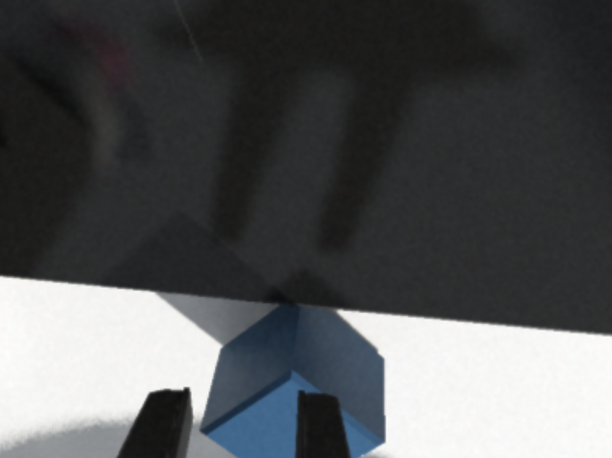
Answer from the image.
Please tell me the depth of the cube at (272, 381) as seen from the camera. 12.8cm
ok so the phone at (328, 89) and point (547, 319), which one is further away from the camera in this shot point (547, 319)
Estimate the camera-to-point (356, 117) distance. 11.6cm
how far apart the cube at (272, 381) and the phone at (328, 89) 5.0cm
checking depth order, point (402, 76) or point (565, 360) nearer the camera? point (402, 76)
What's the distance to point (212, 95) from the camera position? 11.6cm
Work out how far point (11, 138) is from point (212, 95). 3.5cm
